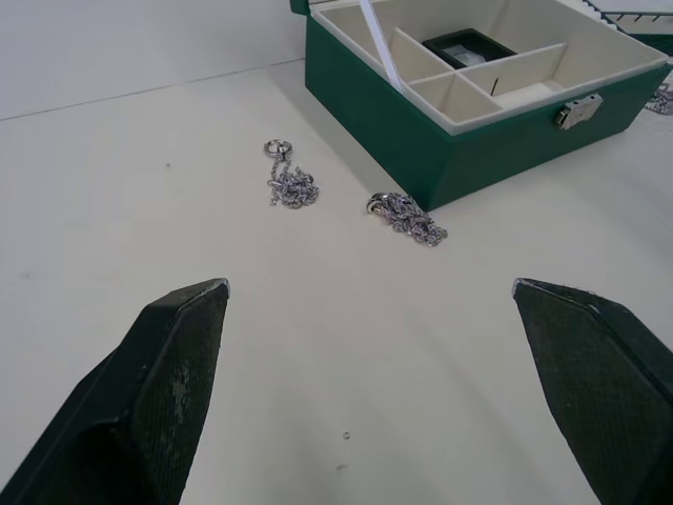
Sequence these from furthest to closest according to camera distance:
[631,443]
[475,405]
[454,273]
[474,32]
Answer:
1. [474,32]
2. [454,273]
3. [475,405]
4. [631,443]

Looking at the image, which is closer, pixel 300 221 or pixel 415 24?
pixel 300 221

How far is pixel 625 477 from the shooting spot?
0.07 m

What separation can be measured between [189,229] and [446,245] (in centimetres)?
15.3

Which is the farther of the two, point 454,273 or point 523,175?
point 523,175

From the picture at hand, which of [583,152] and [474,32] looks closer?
[583,152]

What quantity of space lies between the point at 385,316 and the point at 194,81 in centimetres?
25.8

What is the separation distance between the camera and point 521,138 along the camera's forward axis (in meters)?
0.27

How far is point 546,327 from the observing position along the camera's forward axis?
87mm

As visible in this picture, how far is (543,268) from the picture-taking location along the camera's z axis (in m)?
0.24

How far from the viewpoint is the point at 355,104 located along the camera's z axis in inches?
11.40

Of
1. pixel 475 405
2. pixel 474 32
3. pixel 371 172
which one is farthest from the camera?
pixel 474 32

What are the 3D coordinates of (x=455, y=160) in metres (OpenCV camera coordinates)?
(0.069, -0.053, 0.242)

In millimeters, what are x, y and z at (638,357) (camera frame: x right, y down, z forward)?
(47, 17, 63)

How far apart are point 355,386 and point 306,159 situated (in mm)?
164

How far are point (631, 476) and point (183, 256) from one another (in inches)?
8.53

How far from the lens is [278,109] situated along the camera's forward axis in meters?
0.33

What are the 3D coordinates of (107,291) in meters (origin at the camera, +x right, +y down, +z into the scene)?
(-0.119, 0.022, 0.213)

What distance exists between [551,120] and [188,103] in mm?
263

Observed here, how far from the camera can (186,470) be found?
0.07 m

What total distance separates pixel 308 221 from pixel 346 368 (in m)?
0.10

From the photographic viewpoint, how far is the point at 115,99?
0.32m

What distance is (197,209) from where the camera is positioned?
0.837 feet
